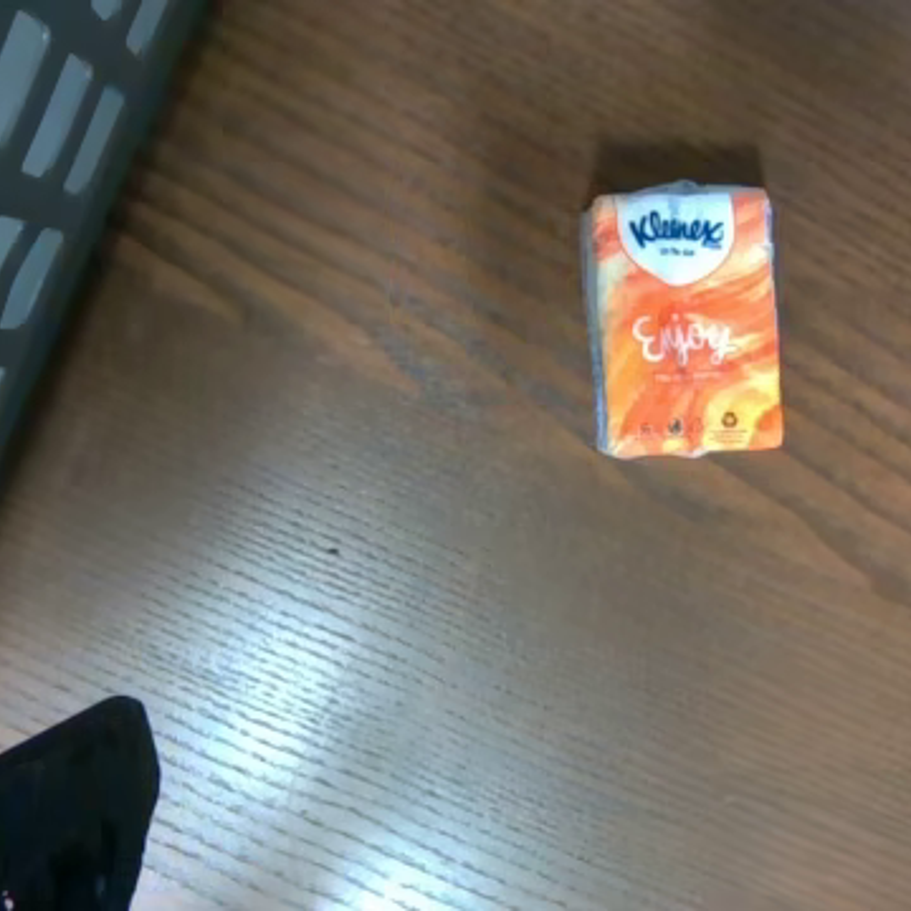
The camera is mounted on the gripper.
1. Gripper needs to face the crinkled packet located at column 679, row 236. What's the shift across and up/down (cm)?
Shift it 3.6cm to the right and 2.6cm up.
2. Estimate how much forward motion is left before the fingertips draw even with the crinkled packet. I need it in cm.
Estimated 16.4cm.
